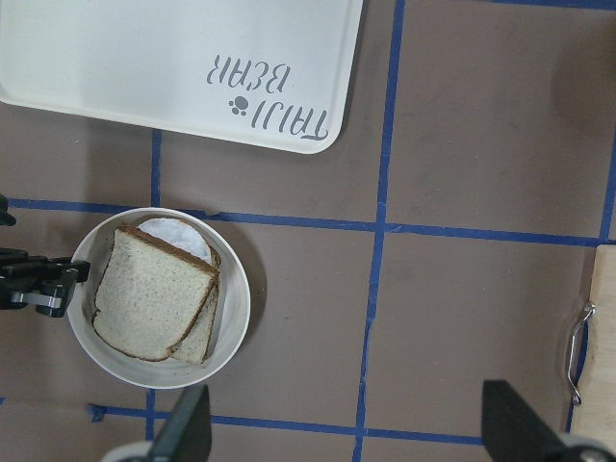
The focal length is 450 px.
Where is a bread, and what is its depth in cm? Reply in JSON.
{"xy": [155, 288], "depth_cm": 45.8}
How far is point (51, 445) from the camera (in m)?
0.537
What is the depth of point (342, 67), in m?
0.457
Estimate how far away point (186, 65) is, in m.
0.465
